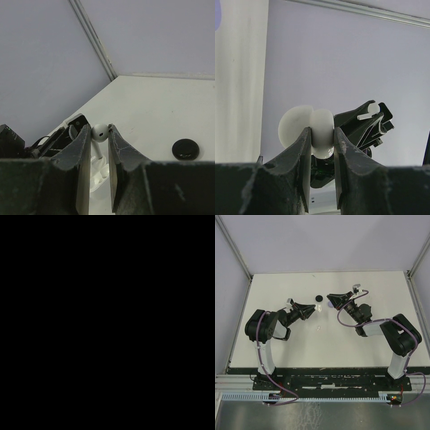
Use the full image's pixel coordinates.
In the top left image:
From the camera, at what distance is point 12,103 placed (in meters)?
0.64

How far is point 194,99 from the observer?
1.504 ft

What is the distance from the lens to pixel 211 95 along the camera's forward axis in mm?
440

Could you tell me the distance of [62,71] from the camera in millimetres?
724

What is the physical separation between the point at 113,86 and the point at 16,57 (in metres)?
0.39

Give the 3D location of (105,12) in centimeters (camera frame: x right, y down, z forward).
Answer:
(-0.7, -34.3, 62.7)

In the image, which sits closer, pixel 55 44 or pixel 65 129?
pixel 65 129

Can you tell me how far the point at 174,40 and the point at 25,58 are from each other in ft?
1.68

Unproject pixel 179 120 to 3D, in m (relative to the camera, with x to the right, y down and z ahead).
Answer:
(0.173, 0.032, 0.422)

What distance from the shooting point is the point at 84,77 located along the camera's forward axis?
30.92 inches

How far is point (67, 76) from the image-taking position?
74.0 cm

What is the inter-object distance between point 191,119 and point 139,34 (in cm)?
33.4

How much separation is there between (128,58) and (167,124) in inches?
14.58

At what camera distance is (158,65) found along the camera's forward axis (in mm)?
612

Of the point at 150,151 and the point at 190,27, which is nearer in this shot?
the point at 150,151

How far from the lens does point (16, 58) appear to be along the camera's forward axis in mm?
622

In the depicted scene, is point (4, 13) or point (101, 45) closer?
point (4, 13)
